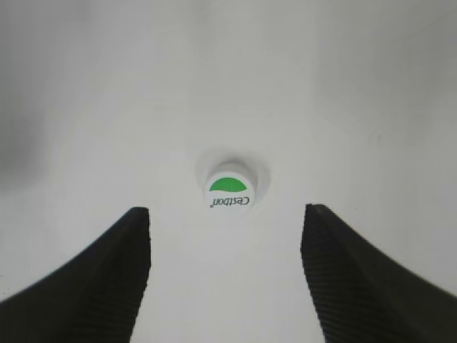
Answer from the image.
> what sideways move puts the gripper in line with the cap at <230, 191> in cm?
0.3 to the right
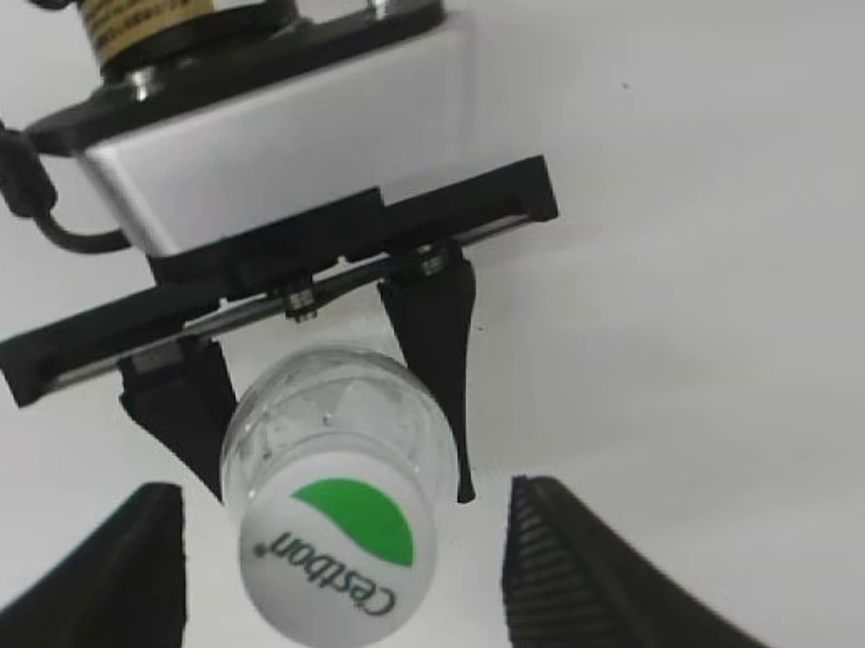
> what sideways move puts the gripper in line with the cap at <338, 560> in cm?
0.2 to the left
